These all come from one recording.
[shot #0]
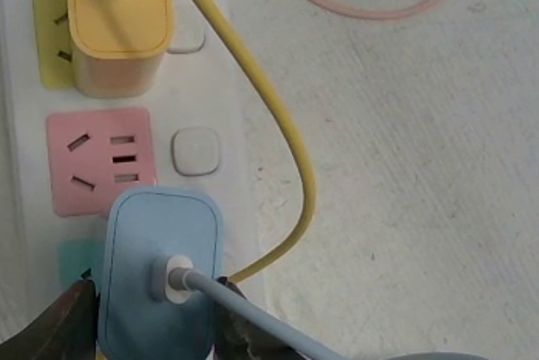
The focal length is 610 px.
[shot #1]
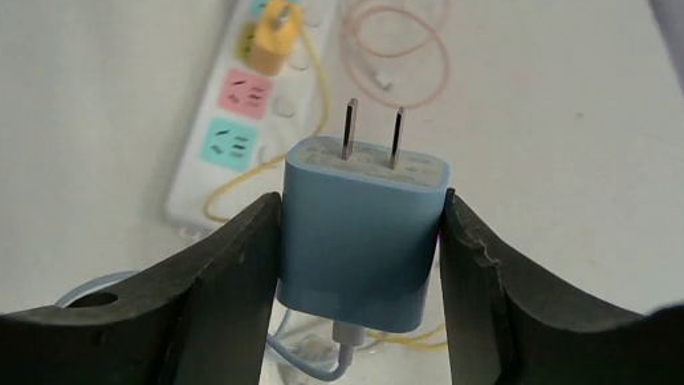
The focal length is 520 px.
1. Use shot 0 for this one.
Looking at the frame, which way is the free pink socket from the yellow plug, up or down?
down
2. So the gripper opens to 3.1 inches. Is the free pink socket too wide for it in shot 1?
no
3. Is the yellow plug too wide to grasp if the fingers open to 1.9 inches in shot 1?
no
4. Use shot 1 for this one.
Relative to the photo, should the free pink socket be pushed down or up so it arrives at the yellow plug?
up
